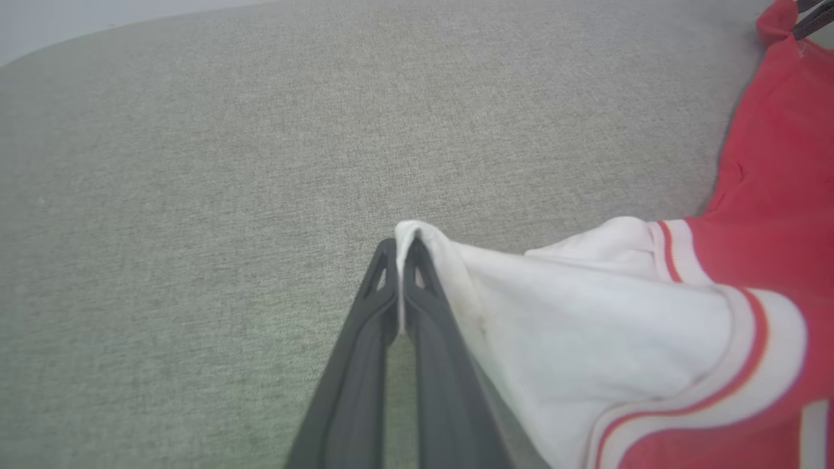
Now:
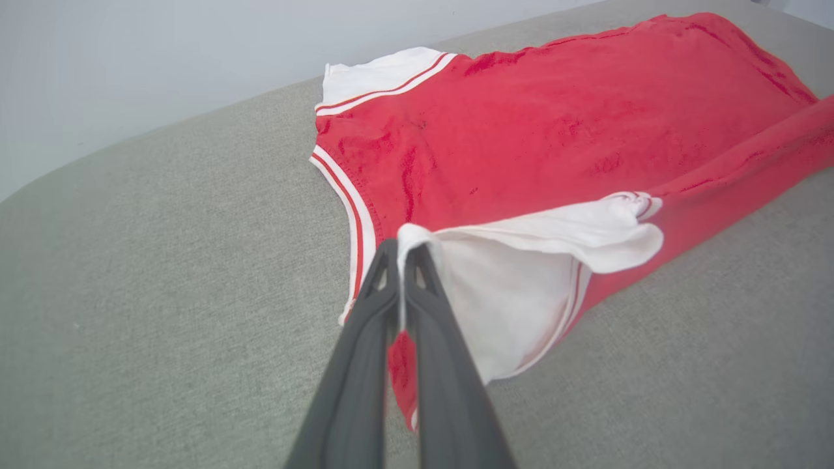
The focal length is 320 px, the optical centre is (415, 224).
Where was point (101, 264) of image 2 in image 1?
[89, 138]
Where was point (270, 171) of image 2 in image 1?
[309, 70]
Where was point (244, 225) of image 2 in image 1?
[265, 123]
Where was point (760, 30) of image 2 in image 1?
out of view
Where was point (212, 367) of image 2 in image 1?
[189, 286]
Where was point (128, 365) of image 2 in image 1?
[88, 260]
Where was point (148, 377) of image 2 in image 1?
[108, 281]
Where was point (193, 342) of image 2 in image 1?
[172, 250]
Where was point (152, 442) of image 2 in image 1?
[94, 366]
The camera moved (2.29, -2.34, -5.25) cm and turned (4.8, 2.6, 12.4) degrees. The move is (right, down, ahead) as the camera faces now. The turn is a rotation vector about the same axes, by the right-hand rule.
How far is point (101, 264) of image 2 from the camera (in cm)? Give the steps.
Same point in image 1: (89, 138)
Lens distortion: too large to triangulate
Depth ≈ 23.4 cm
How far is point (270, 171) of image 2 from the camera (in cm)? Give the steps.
Same point in image 1: (309, 70)
Lens distortion: small
Without the rotation = (309, 70) rotated by (-4.8, -2.6, -12.4) degrees = (269, 126)
Shift in y = 126 - 171 = -45 px
Pixels from centre = 126 - 224 = -98 px
Depth = (focal length × move down - pixels from centre × move ahead) / shift = (320 × (-2.34) - (-98) × (-5.25)) / (-45) = (-748.8 - 514.5) / (-45) = -1263.3 / (-45) = 28.1 cm
